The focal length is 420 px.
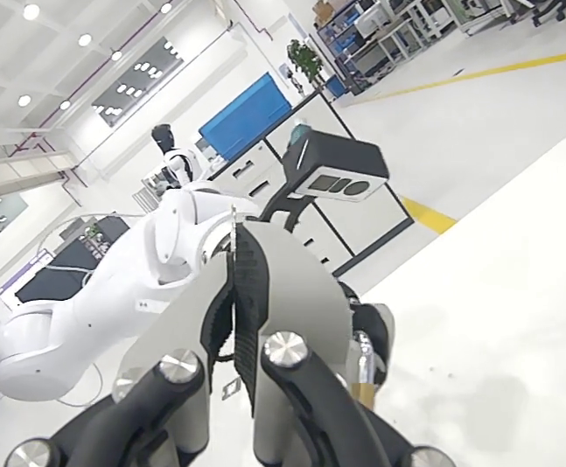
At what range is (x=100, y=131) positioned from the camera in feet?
19.660

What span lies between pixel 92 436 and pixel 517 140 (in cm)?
285.6

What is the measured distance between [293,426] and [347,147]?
0.765 feet

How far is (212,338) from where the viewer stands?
0.331 ft

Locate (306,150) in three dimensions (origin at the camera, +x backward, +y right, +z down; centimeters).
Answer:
(-27.3, 1.6, -5.2)

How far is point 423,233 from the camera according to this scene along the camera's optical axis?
2362mm

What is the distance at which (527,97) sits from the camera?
2.916 m

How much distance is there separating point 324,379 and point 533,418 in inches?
12.30

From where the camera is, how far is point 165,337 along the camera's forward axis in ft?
0.305

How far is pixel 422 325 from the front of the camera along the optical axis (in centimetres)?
48.8

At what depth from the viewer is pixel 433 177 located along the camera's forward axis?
288.9 cm

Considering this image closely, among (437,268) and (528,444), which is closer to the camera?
(528,444)

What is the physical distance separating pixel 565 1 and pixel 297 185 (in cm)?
467.8

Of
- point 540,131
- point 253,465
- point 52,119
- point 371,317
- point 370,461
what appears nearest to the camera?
point 370,461

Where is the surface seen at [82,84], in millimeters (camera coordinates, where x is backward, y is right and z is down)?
(-5912, -2941, -2266)

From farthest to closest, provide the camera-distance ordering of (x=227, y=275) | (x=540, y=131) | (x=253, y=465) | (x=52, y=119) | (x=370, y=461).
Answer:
(x=52, y=119) → (x=540, y=131) → (x=253, y=465) → (x=227, y=275) → (x=370, y=461)

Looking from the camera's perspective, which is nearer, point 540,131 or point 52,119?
point 540,131

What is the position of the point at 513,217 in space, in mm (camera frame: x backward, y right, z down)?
(-536, 270, -19)

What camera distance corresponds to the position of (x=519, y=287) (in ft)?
1.440

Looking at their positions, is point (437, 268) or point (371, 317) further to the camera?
point (437, 268)

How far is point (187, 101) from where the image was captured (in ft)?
19.949

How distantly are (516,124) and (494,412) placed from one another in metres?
2.759

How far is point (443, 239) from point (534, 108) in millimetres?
2555
